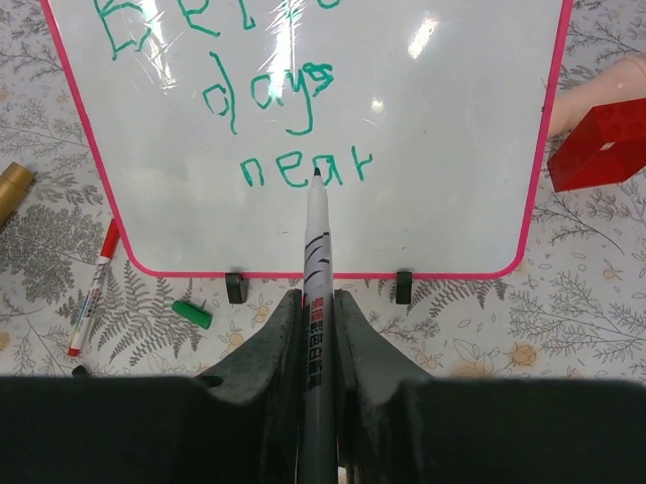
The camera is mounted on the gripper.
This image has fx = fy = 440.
The photo places the surface at [146, 125] at a depth of 13.3 inches.
When the surface at [607, 305] and the surface at [57, 165] are compared by camera distance, the farther is the surface at [57, 165].
Of the two, the surface at [324, 41] and the surface at [294, 358], the farther is the surface at [324, 41].
The surface at [597, 41] sits 17.8 inches from the camera.
